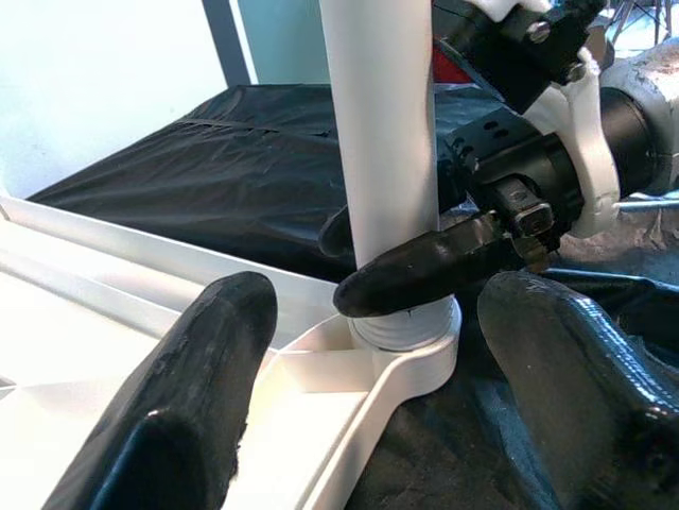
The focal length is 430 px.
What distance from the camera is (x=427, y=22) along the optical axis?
0.143 m

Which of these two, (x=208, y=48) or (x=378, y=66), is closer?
(x=378, y=66)

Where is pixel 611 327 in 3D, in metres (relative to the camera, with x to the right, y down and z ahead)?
(0.042, 0.011, 0.068)

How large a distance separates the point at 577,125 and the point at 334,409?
0.152m

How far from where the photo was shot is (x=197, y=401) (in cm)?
6.1

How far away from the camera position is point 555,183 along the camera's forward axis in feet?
0.538

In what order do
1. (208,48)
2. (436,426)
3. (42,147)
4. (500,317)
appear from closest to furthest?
(500,317) → (436,426) → (42,147) → (208,48)

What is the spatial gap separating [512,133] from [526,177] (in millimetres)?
20

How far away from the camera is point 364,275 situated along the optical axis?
179 millimetres

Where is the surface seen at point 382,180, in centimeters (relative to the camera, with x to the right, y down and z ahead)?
(1.5, -2.9, 16.7)

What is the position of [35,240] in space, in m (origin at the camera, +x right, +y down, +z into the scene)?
(-0.258, -0.012, 0.359)

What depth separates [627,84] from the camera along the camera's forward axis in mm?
172

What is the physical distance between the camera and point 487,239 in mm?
162

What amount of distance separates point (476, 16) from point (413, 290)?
97 millimetres

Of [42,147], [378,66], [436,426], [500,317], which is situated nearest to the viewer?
[500,317]

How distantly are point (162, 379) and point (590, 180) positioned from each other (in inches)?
6.31

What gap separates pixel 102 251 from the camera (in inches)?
12.93

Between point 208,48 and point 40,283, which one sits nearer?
point 40,283

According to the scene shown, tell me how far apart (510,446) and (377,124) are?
14.4 centimetres

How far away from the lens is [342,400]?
201 millimetres

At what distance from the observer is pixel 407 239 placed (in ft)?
0.590

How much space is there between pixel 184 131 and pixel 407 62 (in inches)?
22.40

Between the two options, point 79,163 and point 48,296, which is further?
point 79,163
